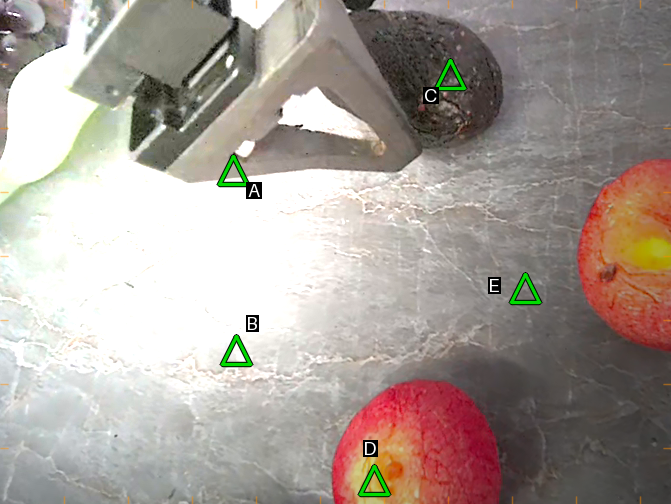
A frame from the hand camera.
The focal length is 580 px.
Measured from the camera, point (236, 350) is 26.4 cm away.
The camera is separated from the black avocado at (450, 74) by 20.3 cm.
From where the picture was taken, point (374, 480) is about 17.1 cm away.
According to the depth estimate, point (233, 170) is 18.7 cm from the camera.
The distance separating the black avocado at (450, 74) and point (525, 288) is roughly 7.9 cm.
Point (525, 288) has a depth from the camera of 21.2 cm.
